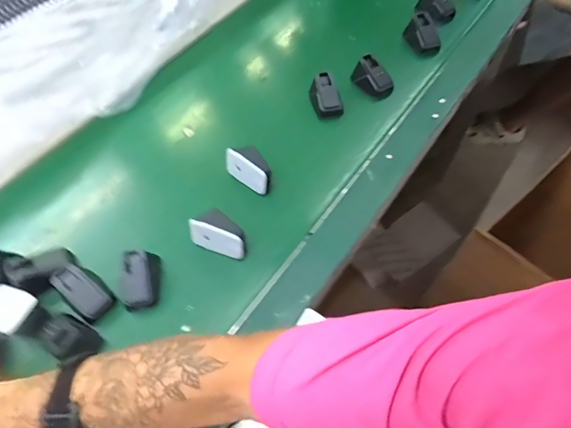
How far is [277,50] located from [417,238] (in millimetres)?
779

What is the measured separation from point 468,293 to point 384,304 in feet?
1.091

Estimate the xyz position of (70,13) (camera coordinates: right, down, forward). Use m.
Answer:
(-0.331, -0.309, 0.611)

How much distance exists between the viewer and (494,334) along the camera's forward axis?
8.45 inches

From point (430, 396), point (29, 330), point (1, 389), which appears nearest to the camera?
point (430, 396)

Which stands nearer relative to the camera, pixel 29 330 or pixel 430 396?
pixel 430 396

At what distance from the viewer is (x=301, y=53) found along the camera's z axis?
3.777ft

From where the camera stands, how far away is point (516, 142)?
4.678 ft

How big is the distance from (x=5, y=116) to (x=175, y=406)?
53.0 cm

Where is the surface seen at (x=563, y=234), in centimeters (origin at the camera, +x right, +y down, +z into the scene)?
(71.0, 5.3, 101.3)

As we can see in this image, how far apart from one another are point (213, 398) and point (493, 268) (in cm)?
56.3

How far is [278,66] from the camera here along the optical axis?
49.06 inches

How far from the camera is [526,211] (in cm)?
96.5

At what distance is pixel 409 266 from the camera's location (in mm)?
1215

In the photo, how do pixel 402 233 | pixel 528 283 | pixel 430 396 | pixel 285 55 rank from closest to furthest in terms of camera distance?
pixel 430 396, pixel 528 283, pixel 285 55, pixel 402 233

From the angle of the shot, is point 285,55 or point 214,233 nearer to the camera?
point 214,233

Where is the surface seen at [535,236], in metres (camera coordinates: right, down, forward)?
(0.657, 0.060, 1.043)

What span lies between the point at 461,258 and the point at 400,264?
0.509 metres

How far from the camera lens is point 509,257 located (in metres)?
0.647

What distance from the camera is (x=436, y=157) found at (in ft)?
4.020

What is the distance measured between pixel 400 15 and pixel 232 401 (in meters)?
0.781

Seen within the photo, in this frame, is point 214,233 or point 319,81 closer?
point 214,233

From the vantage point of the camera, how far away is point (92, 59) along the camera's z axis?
25.78 inches
